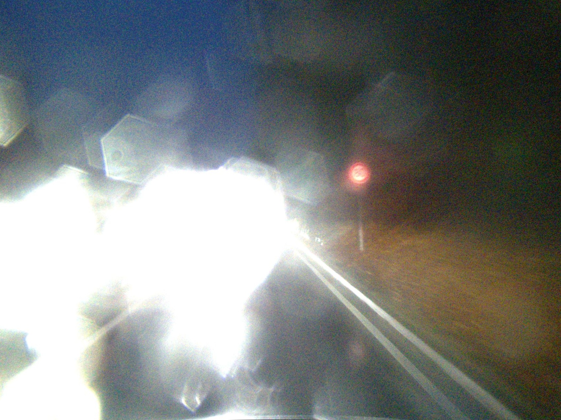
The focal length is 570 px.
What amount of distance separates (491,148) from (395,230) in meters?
3.60

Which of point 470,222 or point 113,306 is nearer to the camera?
point 113,306

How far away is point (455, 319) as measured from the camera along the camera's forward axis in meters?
7.48

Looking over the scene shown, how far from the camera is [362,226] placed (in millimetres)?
21103

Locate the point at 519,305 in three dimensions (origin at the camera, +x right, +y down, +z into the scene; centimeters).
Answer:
(301, 115, 718)

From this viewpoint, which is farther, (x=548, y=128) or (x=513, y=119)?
(x=513, y=119)

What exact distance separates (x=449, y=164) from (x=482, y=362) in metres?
13.6

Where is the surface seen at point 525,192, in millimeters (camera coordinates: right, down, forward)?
(4825, -327, 11212)

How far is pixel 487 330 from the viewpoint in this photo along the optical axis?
22.1 feet

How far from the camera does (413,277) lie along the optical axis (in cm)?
1110

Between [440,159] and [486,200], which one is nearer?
[486,200]

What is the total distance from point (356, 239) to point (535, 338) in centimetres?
1353

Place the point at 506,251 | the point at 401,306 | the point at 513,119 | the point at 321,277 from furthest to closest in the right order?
1. the point at 513,119
2. the point at 321,277
3. the point at 506,251
4. the point at 401,306

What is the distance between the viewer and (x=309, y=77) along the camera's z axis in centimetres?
2405

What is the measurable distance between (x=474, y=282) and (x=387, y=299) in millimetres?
1364

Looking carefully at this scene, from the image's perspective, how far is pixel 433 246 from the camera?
12.9 metres

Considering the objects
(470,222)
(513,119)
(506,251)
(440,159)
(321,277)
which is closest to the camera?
(506,251)

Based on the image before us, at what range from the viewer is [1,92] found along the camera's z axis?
51.1 metres

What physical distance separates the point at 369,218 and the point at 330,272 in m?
7.92

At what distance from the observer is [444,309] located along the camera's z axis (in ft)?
26.8

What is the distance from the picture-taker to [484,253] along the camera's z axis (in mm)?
10018

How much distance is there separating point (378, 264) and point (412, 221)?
2917 mm

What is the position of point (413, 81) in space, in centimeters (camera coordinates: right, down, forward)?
(559, -515, 2376)
